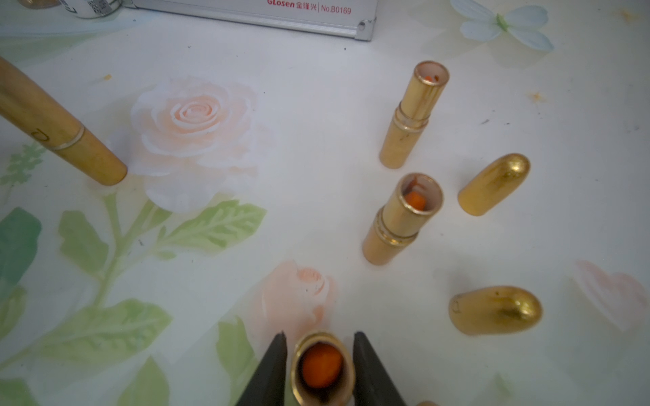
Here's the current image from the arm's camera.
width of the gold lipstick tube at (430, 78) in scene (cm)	2
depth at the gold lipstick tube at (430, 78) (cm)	11
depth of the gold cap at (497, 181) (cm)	12
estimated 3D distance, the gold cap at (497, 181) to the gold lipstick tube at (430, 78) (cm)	6
